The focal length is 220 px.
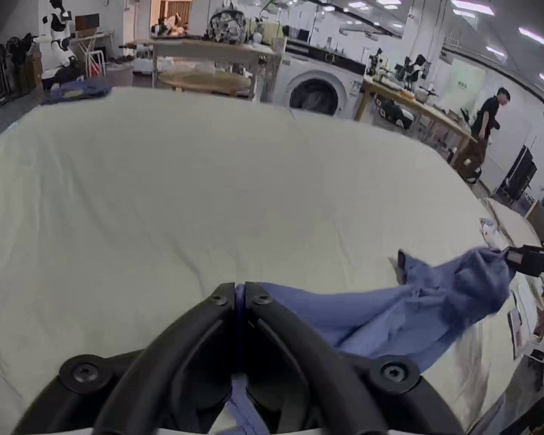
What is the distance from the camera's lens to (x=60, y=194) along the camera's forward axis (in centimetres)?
24.9

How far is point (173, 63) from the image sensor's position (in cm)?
134.8

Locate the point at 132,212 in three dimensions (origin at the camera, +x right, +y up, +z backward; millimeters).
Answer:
(-216, 2, -289)

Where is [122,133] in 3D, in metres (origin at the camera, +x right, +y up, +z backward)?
(-0.362, 0.201, -0.411)

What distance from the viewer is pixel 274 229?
359mm

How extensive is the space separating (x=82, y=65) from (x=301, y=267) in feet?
13.012

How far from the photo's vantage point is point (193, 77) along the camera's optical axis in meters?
1.339

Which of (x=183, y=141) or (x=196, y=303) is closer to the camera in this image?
(x=196, y=303)

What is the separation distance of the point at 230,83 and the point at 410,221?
58.24 inches

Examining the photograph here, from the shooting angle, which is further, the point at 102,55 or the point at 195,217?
the point at 102,55

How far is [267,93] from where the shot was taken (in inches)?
52.41

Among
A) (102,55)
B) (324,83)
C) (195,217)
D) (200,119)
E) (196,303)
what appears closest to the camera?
(196,303)

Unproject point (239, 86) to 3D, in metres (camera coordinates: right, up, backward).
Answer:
(-0.212, 0.943, -1.350)

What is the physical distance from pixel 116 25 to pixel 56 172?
590.3cm

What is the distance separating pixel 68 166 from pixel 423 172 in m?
1.137

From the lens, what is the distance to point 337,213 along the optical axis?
433mm

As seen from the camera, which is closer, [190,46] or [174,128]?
[174,128]

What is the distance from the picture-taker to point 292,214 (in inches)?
15.57

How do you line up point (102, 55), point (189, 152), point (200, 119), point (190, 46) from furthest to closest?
point (102, 55)
point (190, 46)
point (200, 119)
point (189, 152)

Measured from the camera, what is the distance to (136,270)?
0.782 ft

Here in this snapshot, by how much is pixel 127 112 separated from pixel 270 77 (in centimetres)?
108.1

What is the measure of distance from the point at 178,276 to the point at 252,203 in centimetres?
18.6

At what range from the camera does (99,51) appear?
2068 millimetres
